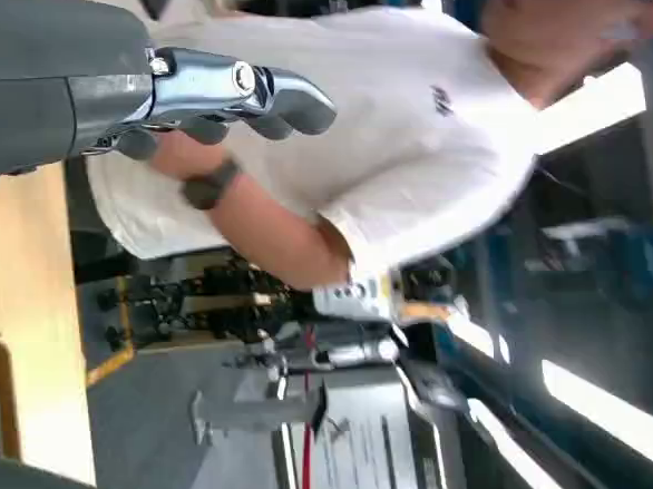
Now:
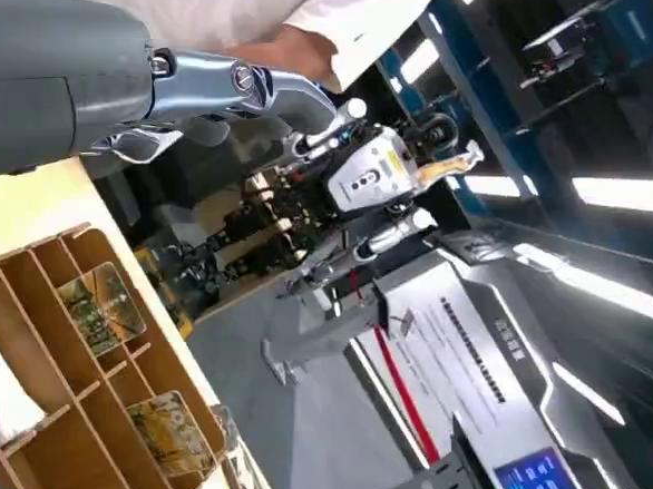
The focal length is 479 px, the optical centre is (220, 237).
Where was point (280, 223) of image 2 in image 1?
[255, 296]
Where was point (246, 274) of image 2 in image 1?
[204, 329]
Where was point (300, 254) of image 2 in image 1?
[261, 333]
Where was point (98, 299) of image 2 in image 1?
out of view
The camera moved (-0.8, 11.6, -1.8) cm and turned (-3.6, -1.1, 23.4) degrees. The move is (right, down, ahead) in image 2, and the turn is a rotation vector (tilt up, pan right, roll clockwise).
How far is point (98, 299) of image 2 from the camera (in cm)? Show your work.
In image 1: out of view, so can't triangulate
Estimated depth: about 33.2 cm
